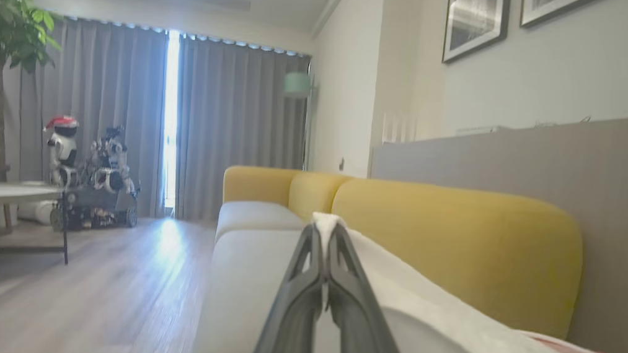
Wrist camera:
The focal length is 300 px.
Depth to pixel column 219, row 308, please. [feet] Answer: Approx. 2.4 ft.
what is distance of the seat stand yellow back cushions seen at column 452, row 244 to the camera
[feet] Answer: Approx. 2.5 ft.
Give me the difference in range between pixel column 287, row 120 and pixel column 465, row 91, the first being farther. [feet] Answer: Approx. 7.6 ft.
Can you tell how far pixel column 122, row 121 is from the camera? [feet] Answer: Approx. 11.1 ft.
From this vantage point, how far off is pixel column 256, row 127? [feet] Answer: Approx. 12.4 ft.
Please report the distance between the lens and pixel column 92, row 15. [feet] Answer: Approx. 10.7 ft.
How far into the scene is pixel column 240, row 104, counting from the camera? [feet] Answer: Approx. 12.2 ft.
From the seat stand yellow back cushions seen at column 452, row 244, how far is pixel column 287, row 120? [feet] Answer: Approx. 10.8 ft.
